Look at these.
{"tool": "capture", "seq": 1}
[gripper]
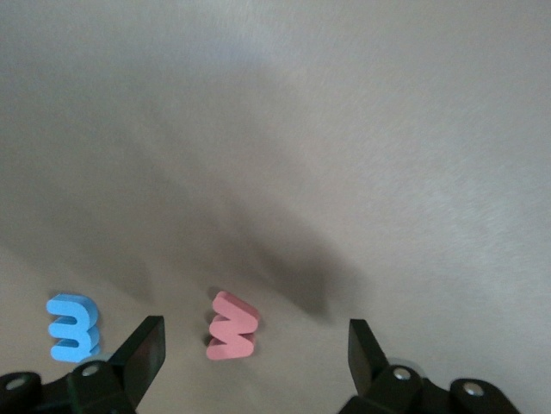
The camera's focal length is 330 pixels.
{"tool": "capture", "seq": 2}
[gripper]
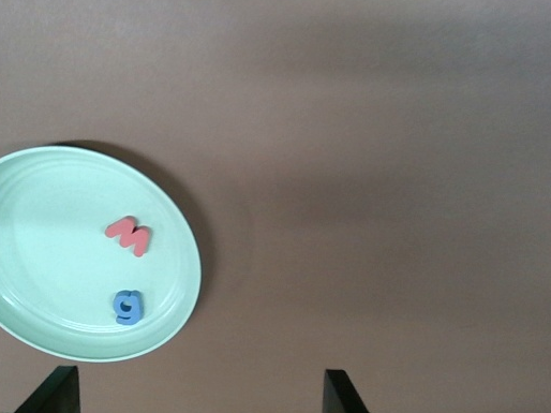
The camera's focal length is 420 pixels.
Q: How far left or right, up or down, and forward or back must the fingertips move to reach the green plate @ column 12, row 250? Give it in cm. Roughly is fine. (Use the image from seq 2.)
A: left: 17 centimeters, then up: 3 centimeters, then forward: 19 centimeters
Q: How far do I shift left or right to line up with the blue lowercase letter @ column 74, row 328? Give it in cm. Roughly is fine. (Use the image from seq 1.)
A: left: 10 centimeters
